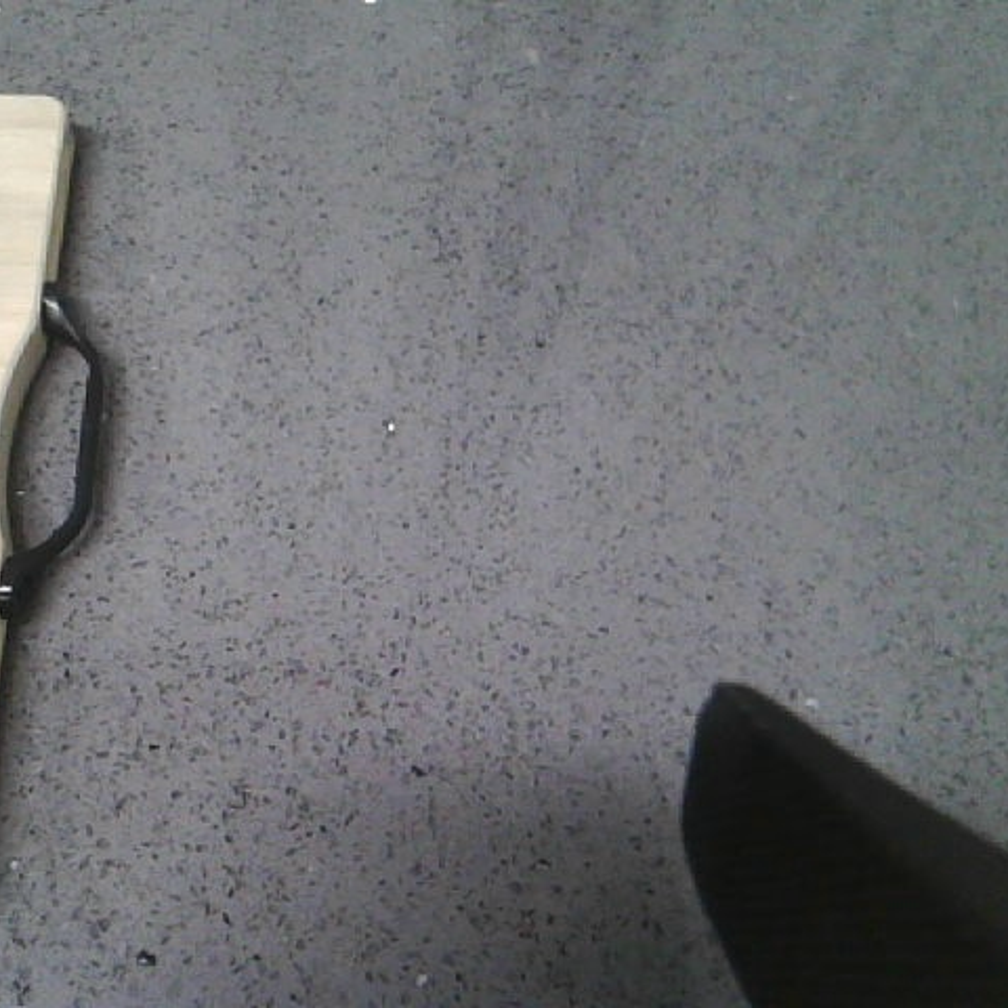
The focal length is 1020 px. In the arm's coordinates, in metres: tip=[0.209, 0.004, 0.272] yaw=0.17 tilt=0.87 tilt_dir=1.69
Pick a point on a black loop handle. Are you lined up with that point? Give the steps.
Black loop handle: pixel (24, 568)
Spot straight below the gripper: (328, 926)
Error right in the picture ≈ -0.084 m
Error up in the picture ≈ 0.094 m
Picture right, in the arm's axes = (cos(yaw), sin(yaw)) = (cos(0.17), sin(0.17)) = (0.986, 0.169)
Picture up, in the arm's axes = (-sin(yaw), cos(yaw)) = (-0.169, 0.986)
Move = error right × picture right + error up × picture up = -0.084 × (0.986, 0.169) + 0.094 × (-0.169, 0.986) = (-0.099, 0.078) m
New position = tip + move = (0.209, 0.004) + (-0.099, 0.078) = (0.110, 0.082) m
Distance to move = √((-0.099)² + 0.078²) = 0.126 m
Lined up (within 0.02 m)? 0.126 ≥ 0.02, so no
